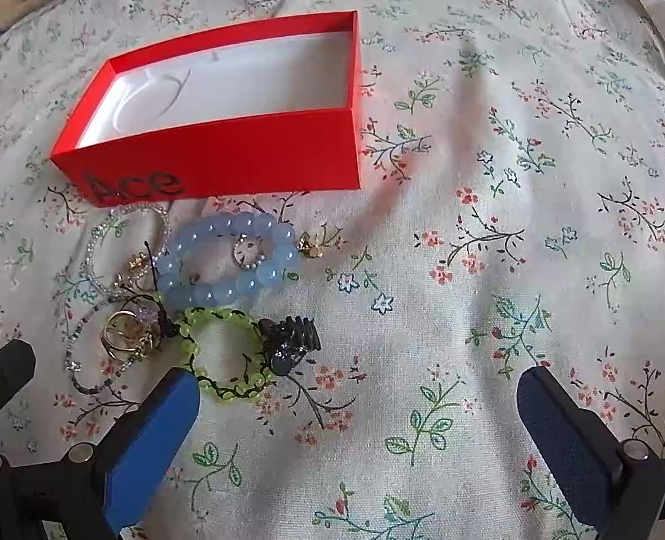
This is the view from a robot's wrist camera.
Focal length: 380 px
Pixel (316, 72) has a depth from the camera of 18.3 centimeters.
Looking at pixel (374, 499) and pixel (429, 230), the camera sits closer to pixel (374, 499).
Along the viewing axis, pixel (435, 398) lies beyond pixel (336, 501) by 2.0 centimeters.
